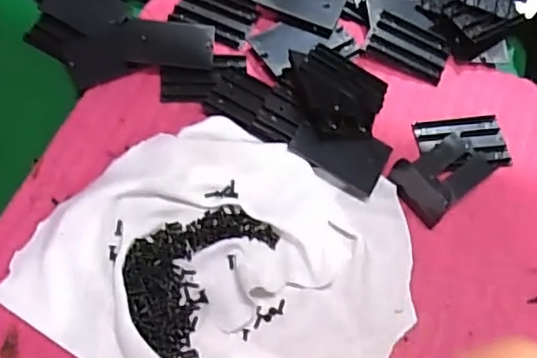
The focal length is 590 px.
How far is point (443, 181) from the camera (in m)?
0.330
